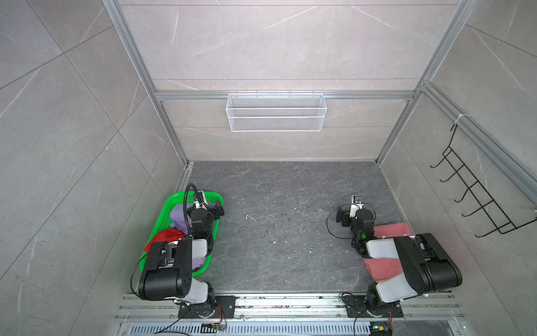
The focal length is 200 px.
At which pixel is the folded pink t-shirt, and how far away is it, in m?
(379, 269), 0.803 m
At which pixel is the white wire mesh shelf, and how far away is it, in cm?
(290, 114), 89.9 cm
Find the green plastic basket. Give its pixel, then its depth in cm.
(163, 219), 90.1 cm
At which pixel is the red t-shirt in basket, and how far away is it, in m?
(165, 235), 0.821 m
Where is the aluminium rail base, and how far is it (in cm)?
(137, 315), 74.2 cm
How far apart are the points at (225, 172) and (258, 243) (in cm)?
46.8
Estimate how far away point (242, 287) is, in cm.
79.7
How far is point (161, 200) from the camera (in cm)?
99.9
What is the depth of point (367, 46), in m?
0.796
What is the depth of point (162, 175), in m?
1.025
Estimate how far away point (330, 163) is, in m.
1.226
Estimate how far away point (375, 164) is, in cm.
124.7
